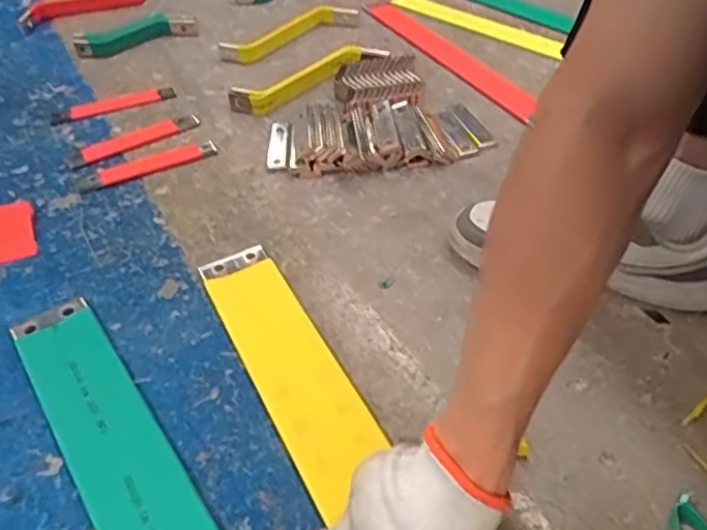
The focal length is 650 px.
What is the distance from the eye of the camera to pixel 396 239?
2.472ft

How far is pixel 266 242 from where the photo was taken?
2.490 ft

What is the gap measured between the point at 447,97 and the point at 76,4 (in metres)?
0.786

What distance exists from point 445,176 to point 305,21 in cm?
49.2

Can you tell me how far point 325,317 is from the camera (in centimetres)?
67.7

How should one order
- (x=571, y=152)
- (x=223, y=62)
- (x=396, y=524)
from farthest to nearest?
(x=223, y=62) → (x=396, y=524) → (x=571, y=152)

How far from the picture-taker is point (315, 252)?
74.8cm

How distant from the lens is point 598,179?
36.0cm

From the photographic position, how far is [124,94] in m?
1.009

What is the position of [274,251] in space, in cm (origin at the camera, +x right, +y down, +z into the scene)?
(-9.1, -1.6, 74.8)

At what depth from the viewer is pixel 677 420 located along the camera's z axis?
0.567m

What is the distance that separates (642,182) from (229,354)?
0.425m

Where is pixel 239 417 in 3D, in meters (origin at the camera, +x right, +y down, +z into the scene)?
(-0.104, 0.140, 0.594)

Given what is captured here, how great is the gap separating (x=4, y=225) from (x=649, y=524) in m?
0.754

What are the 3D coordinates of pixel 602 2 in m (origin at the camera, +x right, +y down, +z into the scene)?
(0.134, -0.141, 0.348)

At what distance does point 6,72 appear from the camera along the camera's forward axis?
3.549 ft

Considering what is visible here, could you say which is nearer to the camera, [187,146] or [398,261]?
[398,261]

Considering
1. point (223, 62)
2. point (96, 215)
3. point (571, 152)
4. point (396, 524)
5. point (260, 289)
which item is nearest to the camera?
point (571, 152)

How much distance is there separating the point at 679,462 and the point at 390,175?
18.46 inches

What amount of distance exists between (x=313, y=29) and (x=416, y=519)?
94.0 centimetres

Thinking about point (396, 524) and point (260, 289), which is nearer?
point (396, 524)

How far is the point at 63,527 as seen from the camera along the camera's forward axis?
0.525m

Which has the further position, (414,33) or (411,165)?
(414,33)
